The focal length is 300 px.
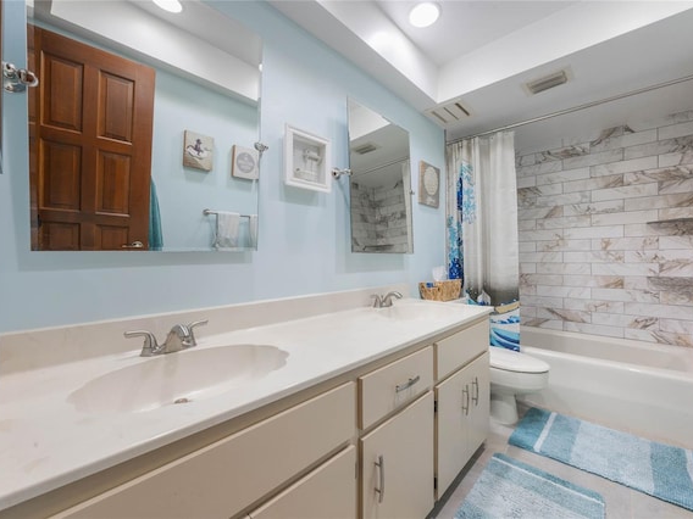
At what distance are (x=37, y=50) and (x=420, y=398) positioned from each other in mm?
1524

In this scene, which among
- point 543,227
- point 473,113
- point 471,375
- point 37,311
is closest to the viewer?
point 37,311

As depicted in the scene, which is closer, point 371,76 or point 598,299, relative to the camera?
point 371,76

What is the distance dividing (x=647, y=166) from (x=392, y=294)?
7.91 ft

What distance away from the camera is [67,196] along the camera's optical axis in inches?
33.3

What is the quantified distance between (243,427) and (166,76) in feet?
3.58

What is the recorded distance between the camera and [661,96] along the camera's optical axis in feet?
6.39

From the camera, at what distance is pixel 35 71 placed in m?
0.80

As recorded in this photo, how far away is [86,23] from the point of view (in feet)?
2.86

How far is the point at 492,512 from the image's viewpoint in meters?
1.23

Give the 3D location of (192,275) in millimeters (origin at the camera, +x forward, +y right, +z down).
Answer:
(1073, -541, 57)

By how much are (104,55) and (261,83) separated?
52cm

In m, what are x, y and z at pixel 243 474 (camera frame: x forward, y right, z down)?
(0.59, -0.20, 0.42)

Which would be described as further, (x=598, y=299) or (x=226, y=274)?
(x=598, y=299)

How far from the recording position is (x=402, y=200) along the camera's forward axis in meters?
1.91

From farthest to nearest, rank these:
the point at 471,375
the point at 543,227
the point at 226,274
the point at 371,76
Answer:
the point at 543,227 > the point at 371,76 > the point at 471,375 > the point at 226,274

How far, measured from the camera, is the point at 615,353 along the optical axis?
2342mm

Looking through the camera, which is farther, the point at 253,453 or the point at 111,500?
the point at 253,453

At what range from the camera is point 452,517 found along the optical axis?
1.22 meters

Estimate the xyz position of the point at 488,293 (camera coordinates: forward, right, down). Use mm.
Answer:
(2255, 1098, 256)

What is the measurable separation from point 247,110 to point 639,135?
3023mm

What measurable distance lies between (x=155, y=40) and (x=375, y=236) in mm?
1231

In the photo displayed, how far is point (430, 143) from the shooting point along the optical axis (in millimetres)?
2284
